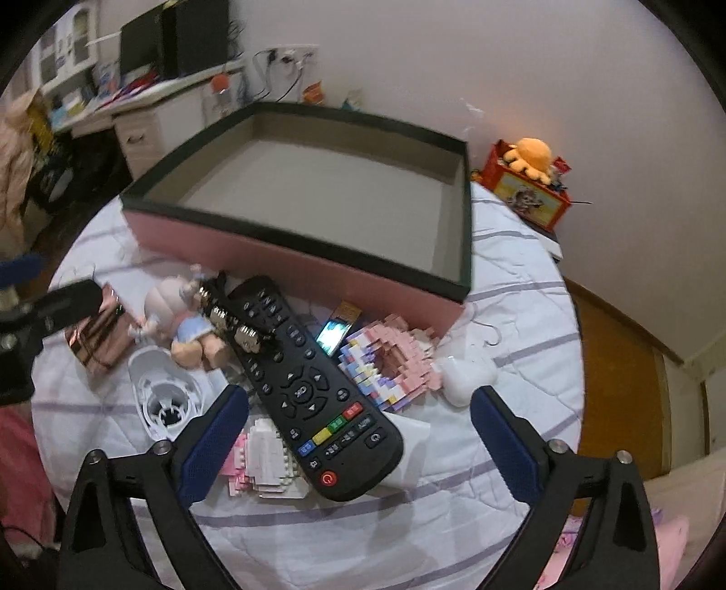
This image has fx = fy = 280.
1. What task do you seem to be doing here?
I seem to be sorting a pile of small items, perhaps into the open box.
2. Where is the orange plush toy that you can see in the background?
On top of a small red and yellow box
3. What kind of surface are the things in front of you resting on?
They are on a table covered with a white cloth that has dark stripes.
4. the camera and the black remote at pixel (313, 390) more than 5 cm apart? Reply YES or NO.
YES
